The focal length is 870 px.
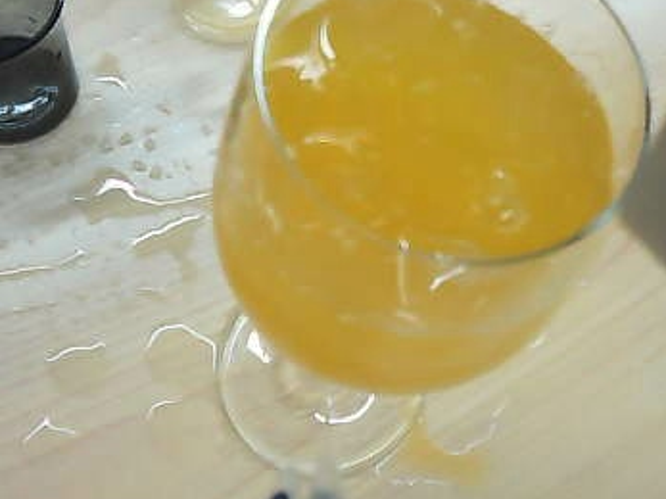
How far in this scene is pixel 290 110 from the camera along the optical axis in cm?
15.0

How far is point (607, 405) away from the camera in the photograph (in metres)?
0.327

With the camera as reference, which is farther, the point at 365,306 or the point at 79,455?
the point at 79,455

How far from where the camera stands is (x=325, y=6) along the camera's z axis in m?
0.151

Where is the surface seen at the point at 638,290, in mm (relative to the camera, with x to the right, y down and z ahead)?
(122, 17, 346)

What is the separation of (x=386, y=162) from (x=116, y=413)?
18.8cm

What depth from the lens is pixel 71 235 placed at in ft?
1.075

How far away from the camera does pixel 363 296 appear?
14.0cm

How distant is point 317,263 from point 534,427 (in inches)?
8.14

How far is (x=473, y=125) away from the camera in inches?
6.12

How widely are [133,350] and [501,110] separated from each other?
19.8 cm

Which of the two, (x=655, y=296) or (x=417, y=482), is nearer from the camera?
(x=417, y=482)

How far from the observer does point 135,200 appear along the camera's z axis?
0.336 metres

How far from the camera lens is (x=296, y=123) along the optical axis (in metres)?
0.150

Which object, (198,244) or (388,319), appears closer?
(388,319)

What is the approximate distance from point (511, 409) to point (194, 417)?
0.114m

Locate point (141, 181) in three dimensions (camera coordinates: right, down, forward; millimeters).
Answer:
(-74, -26, 339)
